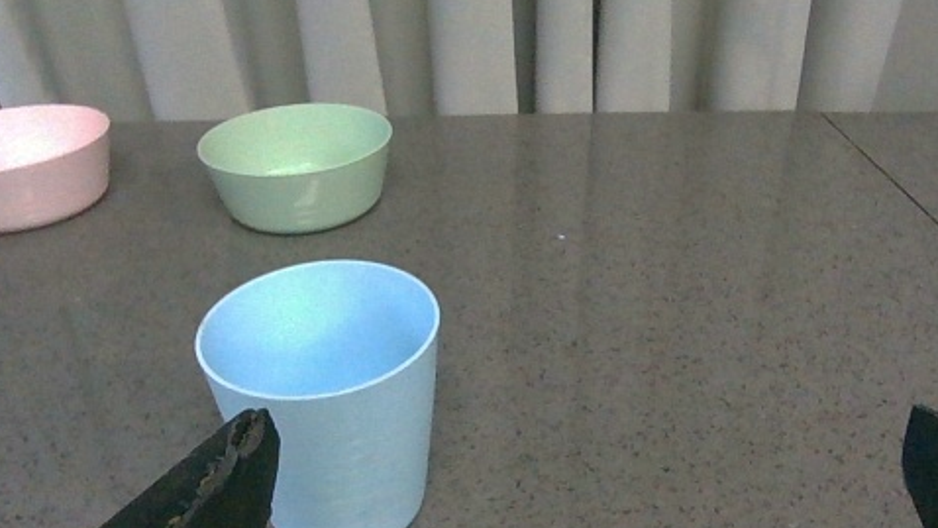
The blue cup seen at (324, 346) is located 20.6 centimeters from the end effector's fingertips.
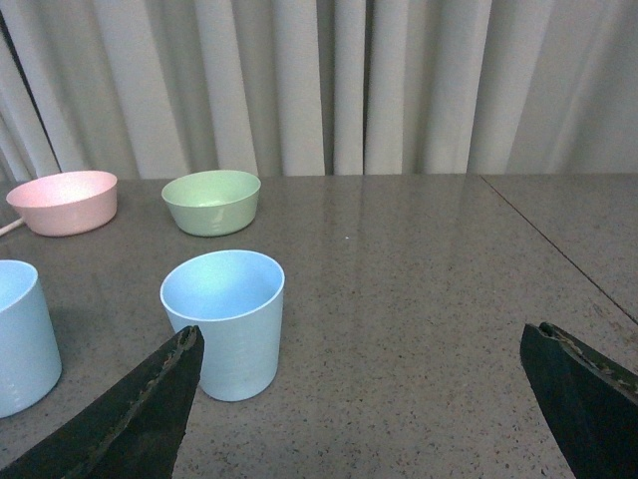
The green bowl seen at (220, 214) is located 37.2 centimeters from the end effector's fingertips.
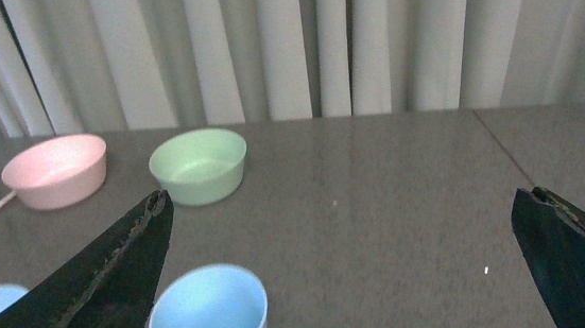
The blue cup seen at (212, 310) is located 25.9 centimeters from the end effector's fingertips.
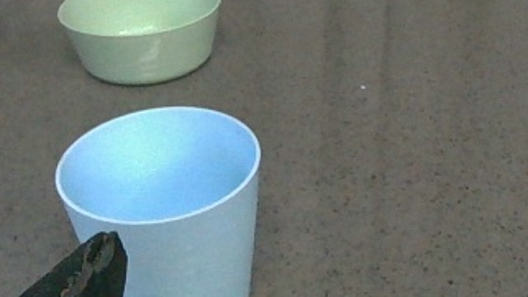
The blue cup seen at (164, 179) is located 20.5 centimeters from the end effector's fingertips.
